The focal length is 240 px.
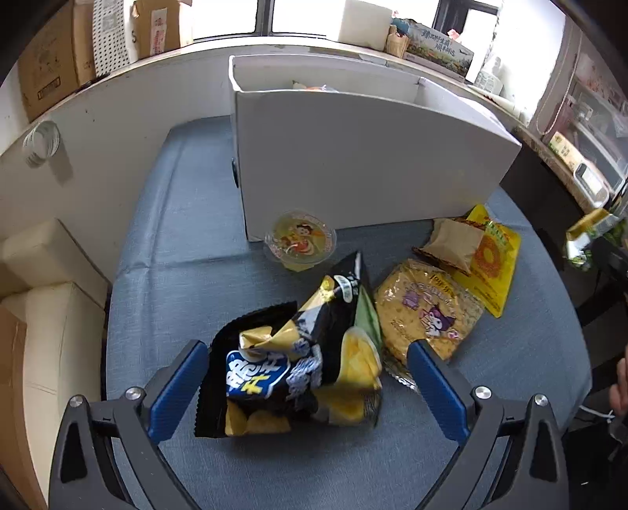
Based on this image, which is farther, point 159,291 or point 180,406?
point 159,291

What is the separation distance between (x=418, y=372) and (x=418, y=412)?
0.069 metres

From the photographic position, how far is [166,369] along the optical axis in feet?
0.256

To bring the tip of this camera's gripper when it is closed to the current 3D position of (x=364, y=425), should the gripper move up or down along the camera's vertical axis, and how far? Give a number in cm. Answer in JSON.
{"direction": "down", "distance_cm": 6.1}

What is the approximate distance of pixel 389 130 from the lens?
0.425 feet

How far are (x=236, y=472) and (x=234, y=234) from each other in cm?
17.6

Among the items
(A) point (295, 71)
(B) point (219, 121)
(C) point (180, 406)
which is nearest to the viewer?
(C) point (180, 406)

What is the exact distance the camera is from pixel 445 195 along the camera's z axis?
20.3cm

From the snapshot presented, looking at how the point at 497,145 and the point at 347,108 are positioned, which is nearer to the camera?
the point at 347,108

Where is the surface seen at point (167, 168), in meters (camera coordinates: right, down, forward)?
(-0.174, -0.128, 0.239)

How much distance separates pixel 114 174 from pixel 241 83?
333 millimetres

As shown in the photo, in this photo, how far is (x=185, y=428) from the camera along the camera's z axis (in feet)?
0.364

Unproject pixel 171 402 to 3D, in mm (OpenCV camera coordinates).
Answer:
(-50, 47, 68)

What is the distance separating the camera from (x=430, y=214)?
8.94 inches

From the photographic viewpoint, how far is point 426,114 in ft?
0.398

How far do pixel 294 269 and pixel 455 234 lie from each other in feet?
0.501

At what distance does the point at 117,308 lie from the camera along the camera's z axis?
14.5cm

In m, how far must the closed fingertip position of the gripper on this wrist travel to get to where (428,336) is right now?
0.082

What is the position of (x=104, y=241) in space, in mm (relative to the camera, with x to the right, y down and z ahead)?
(-545, -81, 467)

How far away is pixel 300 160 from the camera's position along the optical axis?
0.446 feet

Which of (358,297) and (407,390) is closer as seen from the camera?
(358,297)

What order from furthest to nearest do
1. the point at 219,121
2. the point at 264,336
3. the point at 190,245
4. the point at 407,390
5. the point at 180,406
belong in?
1. the point at 219,121
2. the point at 190,245
3. the point at 407,390
4. the point at 264,336
5. the point at 180,406

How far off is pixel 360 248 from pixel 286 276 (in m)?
0.068

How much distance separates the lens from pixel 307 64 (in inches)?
8.75

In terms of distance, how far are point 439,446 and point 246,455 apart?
0.130 m

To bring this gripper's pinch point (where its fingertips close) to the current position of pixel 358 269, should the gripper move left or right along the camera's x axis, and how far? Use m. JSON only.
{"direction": "right", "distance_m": 0.025}

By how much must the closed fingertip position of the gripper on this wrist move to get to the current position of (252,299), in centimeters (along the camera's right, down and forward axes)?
(-4.0, -1.6, 3.4)
